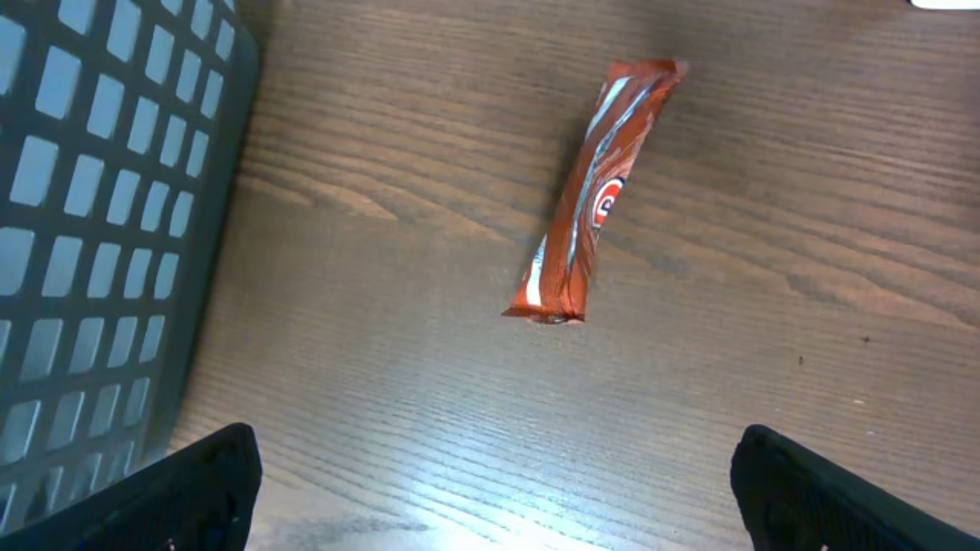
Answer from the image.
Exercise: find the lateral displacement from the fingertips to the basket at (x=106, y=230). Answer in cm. Estimate: 18.4 centimetres left.
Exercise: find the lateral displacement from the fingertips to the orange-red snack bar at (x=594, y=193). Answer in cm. Estimate: 6.0 centimetres right.
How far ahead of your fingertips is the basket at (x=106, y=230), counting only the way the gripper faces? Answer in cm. 14.9 centimetres along the approach axis.
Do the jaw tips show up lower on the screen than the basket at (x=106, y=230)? Yes.
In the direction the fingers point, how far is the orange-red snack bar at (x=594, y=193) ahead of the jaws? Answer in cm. 21.2 centimetres forward.
